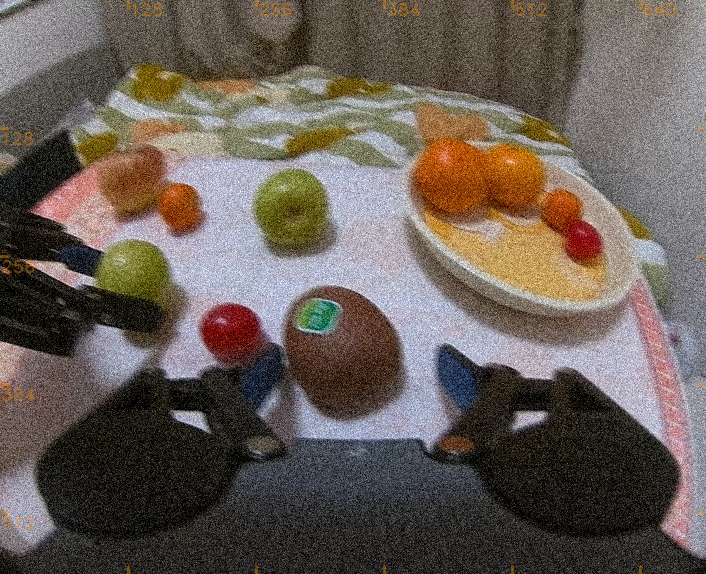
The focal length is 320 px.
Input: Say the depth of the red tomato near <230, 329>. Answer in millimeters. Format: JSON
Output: {"answer_mm": 155}
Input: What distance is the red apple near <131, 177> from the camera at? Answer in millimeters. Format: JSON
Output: {"answer_mm": 232}
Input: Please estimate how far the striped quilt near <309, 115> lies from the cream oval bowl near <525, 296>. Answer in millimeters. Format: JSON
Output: {"answer_mm": 869}
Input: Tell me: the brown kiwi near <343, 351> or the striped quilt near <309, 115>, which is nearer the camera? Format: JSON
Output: {"answer": "brown kiwi"}
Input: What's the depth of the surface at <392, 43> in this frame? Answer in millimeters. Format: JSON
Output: {"answer_mm": 1109}
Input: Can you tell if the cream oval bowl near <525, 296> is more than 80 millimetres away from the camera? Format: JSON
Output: {"answer": true}
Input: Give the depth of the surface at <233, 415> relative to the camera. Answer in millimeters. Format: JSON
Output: {"answer_mm": 68}
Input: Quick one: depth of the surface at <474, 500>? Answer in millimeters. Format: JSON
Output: {"answer_mm": 41}
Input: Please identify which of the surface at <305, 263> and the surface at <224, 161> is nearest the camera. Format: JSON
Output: {"answer": "surface at <305, 263>"}
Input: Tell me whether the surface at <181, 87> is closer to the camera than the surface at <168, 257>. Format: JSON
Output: {"answer": false}
